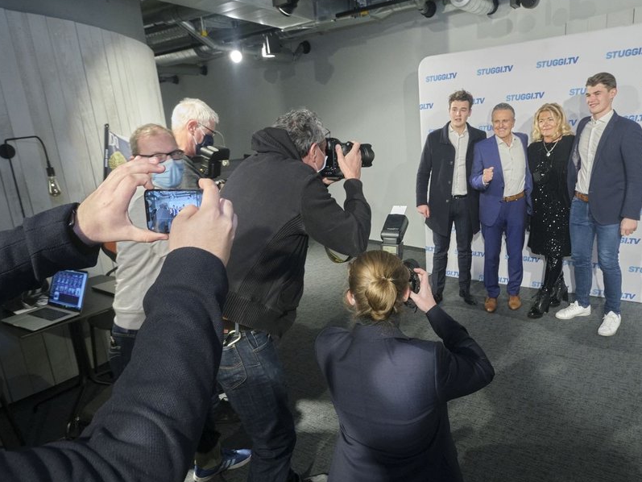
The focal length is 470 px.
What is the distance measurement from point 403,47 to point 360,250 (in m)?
4.04

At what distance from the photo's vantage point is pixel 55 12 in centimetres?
309

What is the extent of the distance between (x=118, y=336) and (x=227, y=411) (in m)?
1.06

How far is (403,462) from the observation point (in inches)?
53.6

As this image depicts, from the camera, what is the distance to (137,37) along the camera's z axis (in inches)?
148

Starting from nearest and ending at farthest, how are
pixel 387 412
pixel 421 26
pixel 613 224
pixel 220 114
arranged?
pixel 387 412 < pixel 613 224 < pixel 421 26 < pixel 220 114

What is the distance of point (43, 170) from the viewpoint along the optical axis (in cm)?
298

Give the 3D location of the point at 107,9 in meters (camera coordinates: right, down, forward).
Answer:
(-1.60, -1.73, 3.46)

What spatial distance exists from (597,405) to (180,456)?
8.81 feet

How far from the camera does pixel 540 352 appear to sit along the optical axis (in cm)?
315

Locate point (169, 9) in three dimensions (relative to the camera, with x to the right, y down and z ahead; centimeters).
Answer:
(-154, -234, 472)

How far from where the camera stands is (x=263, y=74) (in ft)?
21.2

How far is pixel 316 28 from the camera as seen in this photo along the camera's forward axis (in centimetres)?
528

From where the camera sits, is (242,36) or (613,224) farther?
(242,36)

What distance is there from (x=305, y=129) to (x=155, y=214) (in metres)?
0.95

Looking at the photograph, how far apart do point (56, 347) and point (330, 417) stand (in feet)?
6.34

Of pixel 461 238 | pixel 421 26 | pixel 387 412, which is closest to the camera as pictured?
pixel 387 412

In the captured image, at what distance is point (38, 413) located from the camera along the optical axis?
2847mm

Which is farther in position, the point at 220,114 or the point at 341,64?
the point at 220,114

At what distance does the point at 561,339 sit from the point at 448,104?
213 centimetres

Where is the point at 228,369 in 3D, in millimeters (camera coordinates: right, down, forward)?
(-317, 437, 1578)

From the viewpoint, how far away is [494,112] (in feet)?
12.0

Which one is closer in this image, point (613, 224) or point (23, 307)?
point (23, 307)
